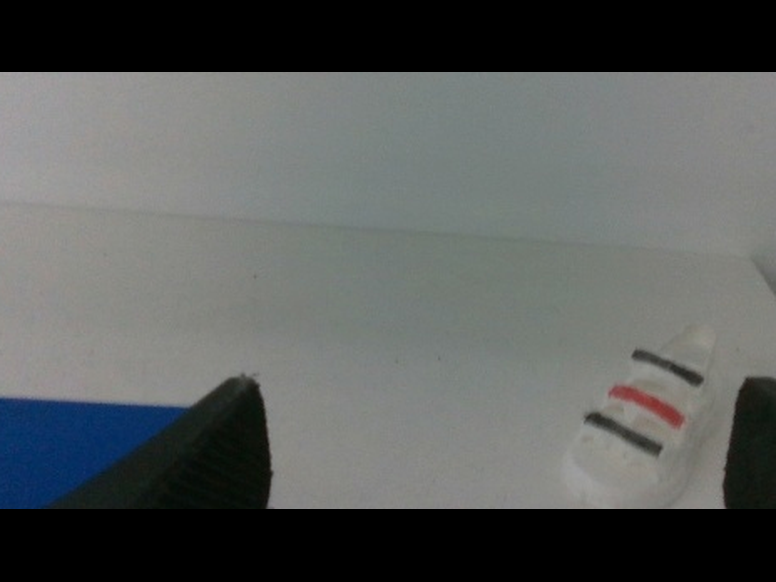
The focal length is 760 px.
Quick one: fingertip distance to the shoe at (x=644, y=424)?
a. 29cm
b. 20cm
a.
